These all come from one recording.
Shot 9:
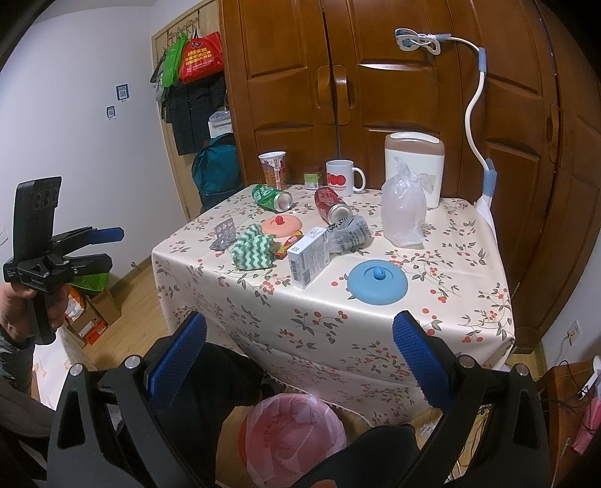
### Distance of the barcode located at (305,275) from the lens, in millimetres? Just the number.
383

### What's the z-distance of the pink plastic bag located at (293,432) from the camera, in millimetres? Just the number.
645

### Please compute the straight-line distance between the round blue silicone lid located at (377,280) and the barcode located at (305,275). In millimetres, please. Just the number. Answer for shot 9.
120

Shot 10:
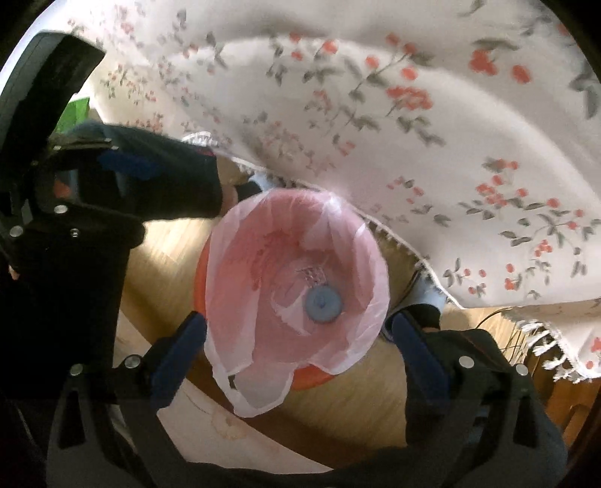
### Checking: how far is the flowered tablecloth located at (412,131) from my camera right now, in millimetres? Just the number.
145

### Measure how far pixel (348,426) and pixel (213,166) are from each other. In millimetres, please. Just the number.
747

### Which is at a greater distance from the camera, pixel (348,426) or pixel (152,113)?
pixel (348,426)

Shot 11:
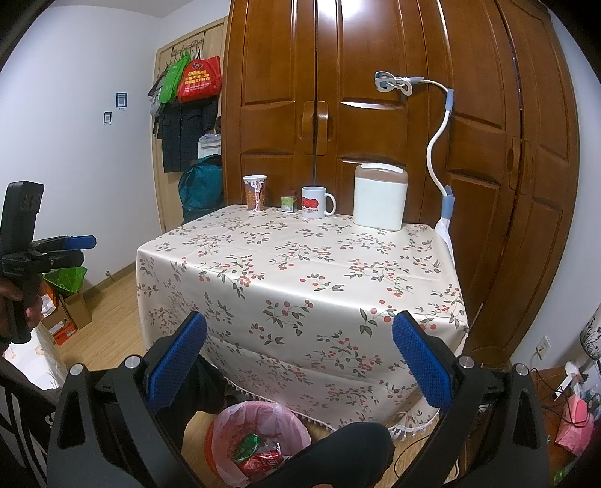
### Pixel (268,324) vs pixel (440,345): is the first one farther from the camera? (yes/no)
Yes

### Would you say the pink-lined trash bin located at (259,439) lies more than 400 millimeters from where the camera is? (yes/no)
Yes

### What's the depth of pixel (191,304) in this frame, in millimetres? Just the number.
552

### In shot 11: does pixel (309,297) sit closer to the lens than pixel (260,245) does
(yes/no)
Yes

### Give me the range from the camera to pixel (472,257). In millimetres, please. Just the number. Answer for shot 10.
243

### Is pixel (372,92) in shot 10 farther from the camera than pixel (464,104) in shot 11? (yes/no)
No

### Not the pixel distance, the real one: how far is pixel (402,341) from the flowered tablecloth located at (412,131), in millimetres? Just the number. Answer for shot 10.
147

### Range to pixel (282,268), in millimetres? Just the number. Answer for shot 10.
482

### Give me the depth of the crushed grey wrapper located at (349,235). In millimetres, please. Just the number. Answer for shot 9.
426

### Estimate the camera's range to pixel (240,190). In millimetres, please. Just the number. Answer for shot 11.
1017

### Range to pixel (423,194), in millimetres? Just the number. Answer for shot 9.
396

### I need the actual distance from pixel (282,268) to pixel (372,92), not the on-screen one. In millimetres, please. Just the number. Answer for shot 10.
392

